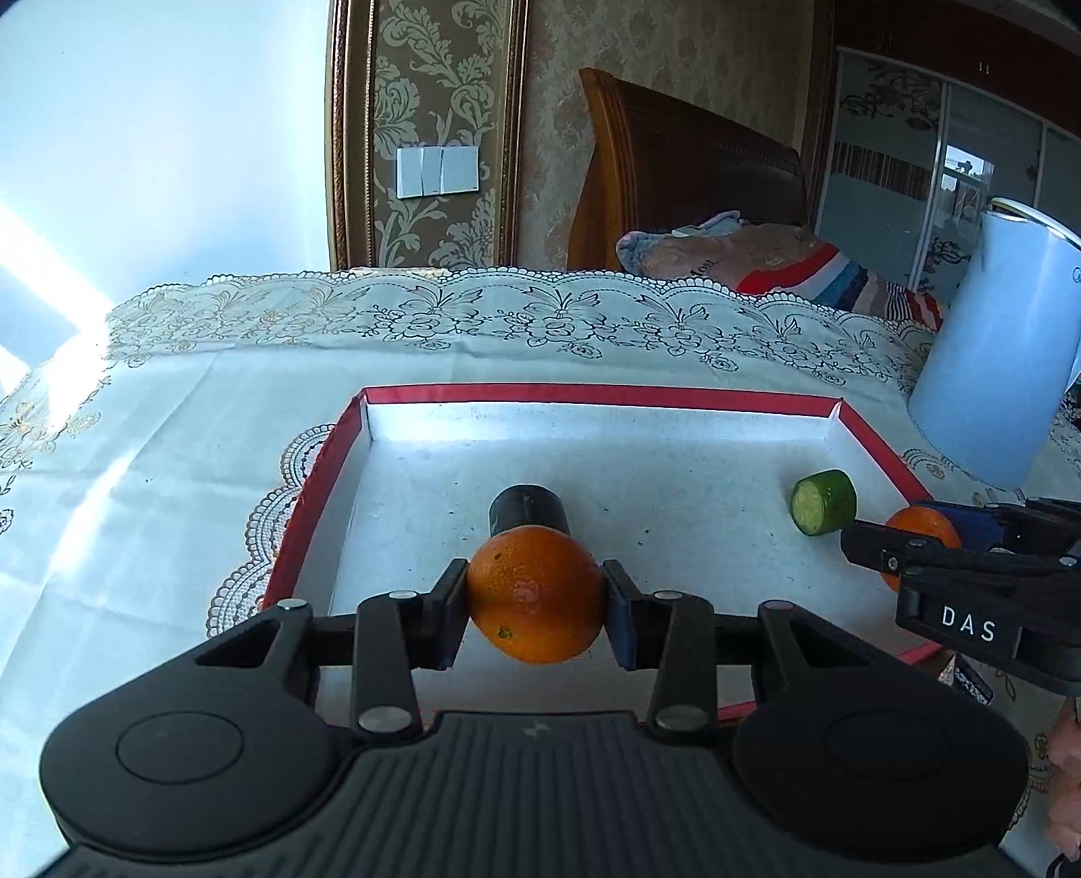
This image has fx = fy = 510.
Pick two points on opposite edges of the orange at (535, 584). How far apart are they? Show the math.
Physical span ≈ 3.8 cm
Edges: (526, 525), (547, 662)
Span in the image = √((547 − 526)² + (662 − 525)²) = 139 px
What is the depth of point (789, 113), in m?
1.870
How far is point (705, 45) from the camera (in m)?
1.199
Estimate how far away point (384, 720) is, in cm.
6.0
